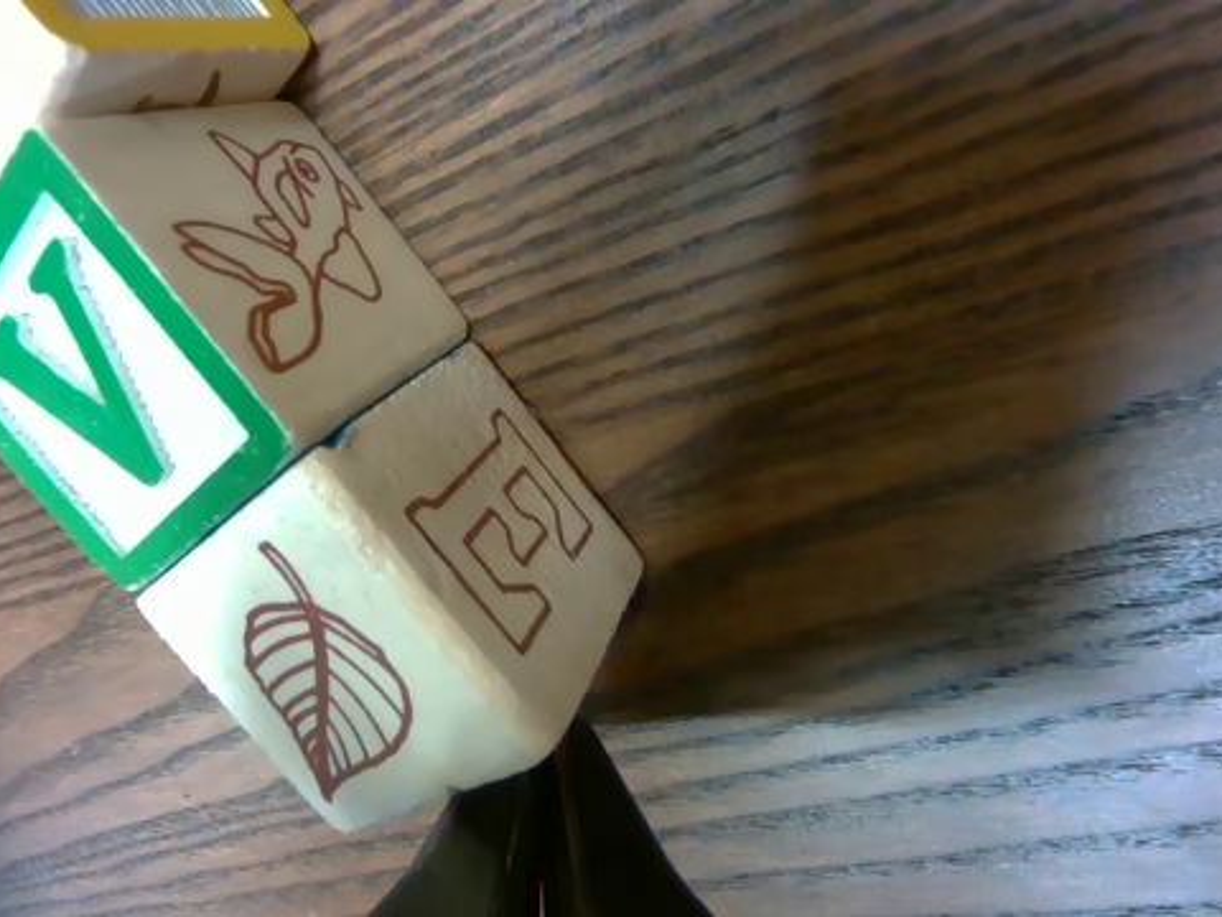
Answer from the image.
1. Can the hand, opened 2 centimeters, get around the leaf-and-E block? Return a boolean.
False
